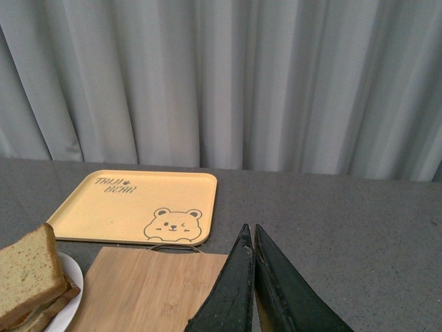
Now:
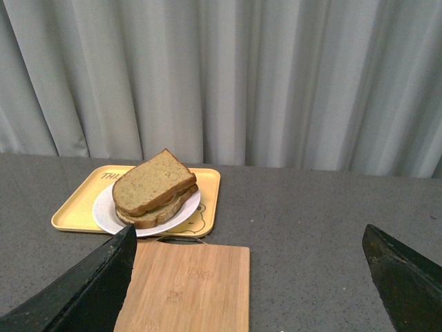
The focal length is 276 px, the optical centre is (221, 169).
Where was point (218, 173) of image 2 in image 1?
[215, 178]
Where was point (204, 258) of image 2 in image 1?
[200, 268]
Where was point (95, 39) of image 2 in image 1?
[88, 41]
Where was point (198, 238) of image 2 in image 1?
[194, 247]
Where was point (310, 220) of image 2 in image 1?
[309, 227]
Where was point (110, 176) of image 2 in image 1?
[104, 181]
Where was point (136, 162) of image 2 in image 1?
[131, 166]
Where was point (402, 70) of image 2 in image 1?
[402, 72]
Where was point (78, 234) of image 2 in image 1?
[70, 243]
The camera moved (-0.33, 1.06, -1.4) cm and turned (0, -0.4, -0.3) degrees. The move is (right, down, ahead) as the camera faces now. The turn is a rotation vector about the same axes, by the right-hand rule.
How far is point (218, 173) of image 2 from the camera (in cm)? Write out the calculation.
Same point in image 1: (215, 178)
Lens distortion: small
With the camera's turn undone = (215, 178) rotated by (0, 0.4, 0.3) degrees = (217, 178)
Parallax in y = 178 − 173 = 5 px, too small to triangulate
Depth by eye ≈ 66.7 cm
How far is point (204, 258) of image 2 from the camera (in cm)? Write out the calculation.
Same point in image 1: (200, 268)
Lens distortion: small
With the camera's turn undone = (200, 268) rotated by (0, 0.4, 0.3) degrees = (201, 268)
Parallax in y = 268 − 258 = 10 px
Pixels from centre = 268 − 169 = 99 px
Depth = (focal length × move down − pixels from centre × move ahead) / parallax = (276 × 1.06 − 99 × (-1.4)) / 10 = (292.56 − (-138.6)) / 10 = 431.16 / 10 = 43.1 cm
